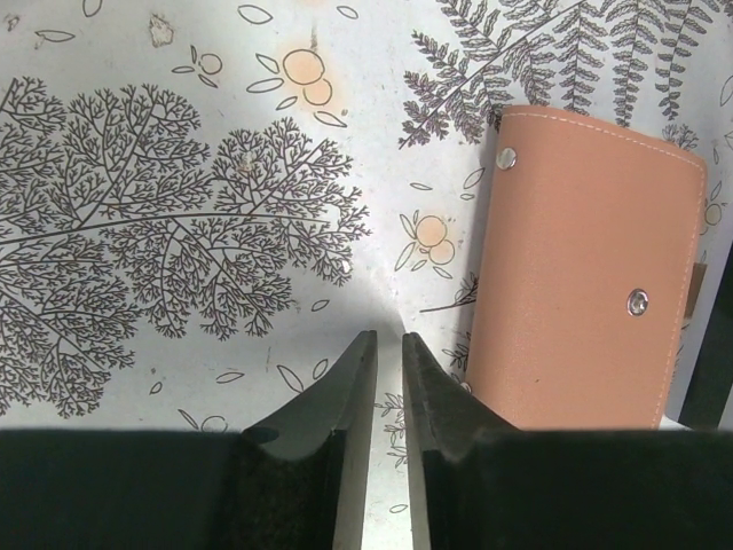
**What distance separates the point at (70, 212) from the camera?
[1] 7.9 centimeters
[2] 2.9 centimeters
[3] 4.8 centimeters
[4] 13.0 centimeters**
4

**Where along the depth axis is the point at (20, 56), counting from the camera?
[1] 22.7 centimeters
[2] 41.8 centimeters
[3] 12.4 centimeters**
3

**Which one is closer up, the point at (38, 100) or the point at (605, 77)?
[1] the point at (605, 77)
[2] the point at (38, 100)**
2

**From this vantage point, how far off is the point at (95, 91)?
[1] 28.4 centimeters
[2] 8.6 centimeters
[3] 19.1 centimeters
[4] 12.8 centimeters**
4

